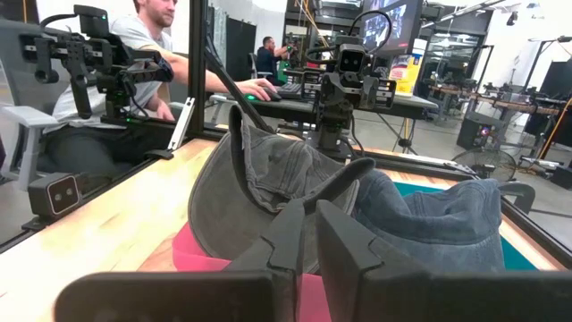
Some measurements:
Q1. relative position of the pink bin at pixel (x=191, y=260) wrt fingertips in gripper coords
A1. 97 mm left; 124 mm down; 123 mm forward

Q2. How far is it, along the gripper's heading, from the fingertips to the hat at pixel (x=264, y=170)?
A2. 250 mm

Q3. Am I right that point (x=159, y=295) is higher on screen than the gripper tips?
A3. no

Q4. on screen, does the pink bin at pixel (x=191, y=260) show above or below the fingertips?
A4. below

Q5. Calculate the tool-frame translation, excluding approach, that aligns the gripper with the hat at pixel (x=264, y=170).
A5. 36 mm left; 85 mm down

